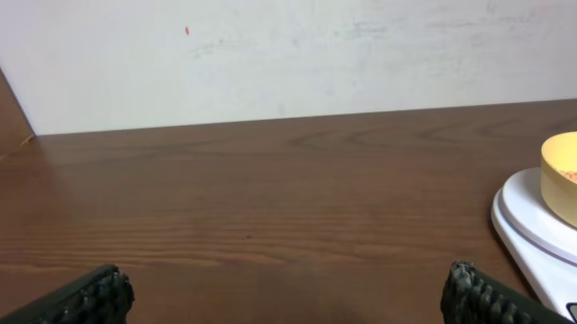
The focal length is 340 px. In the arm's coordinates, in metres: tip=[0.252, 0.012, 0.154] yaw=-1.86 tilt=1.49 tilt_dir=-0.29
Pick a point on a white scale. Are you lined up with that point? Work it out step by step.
White scale: pixel (566, 259)
Going straight down, the gripper lands: below the picture
Error right in the picture: about 0.207 m
Error up in the picture: about 0.123 m
Picture right, in the arm's axes = (cos(yaw), sin(yaw)) = (cos(-1.86), sin(-1.86)) = (-0.285, -0.958)
Picture up, in the arm's axes = (-sin(yaw), cos(yaw)) = (0.958, -0.285)
Move = error right * picture right + error up * picture up = 0.207 * (-0.285, -0.958) + 0.123 * (0.958, -0.285) = (0.059, -0.233) m
New position = tip + move = (0.252, 0.012) + (0.059, -0.233) = (0.311, -0.221) m
Length of the move = sqrt(0.059^2 + (-0.233)^2) = 0.240 m
Lined up (within 0.02 m)? 0.240 >= 0.02, so no
